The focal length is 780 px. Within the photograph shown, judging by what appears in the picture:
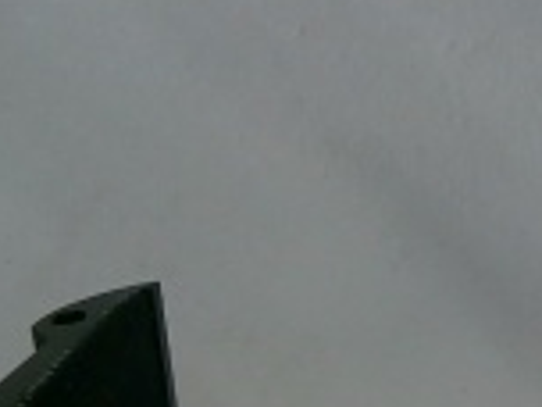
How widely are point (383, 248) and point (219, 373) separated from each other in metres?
0.059

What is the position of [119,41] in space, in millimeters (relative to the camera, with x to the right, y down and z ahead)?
(-39, -43, 227)

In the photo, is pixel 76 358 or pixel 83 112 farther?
pixel 83 112

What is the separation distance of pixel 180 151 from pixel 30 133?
4.1 cm

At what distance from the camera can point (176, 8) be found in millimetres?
224

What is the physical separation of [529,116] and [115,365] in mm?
154

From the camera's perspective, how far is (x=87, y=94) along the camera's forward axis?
23.0 cm

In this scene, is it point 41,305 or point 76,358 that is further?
point 41,305

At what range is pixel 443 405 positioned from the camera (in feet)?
0.709

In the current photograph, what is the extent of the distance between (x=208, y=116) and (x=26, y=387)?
154mm

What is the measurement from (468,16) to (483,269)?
7.0 cm

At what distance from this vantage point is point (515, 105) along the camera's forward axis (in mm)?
209

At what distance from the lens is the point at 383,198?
0.217 m

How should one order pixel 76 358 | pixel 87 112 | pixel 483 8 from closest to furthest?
pixel 76 358 → pixel 483 8 → pixel 87 112

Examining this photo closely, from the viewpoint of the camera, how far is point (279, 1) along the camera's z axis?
0.219 m

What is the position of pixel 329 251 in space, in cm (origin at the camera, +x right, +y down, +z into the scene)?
(1.7, 1.4, 22.0)

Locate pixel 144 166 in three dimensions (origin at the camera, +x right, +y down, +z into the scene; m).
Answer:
(-0.033, -0.010, 0.228)

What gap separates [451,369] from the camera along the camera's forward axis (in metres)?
0.215

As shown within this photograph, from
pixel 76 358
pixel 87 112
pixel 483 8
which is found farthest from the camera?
pixel 87 112

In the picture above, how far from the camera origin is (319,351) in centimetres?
22.2

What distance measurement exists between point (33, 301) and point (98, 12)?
0.081 meters

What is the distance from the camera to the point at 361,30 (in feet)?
0.708

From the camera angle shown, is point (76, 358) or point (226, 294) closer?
point (76, 358)
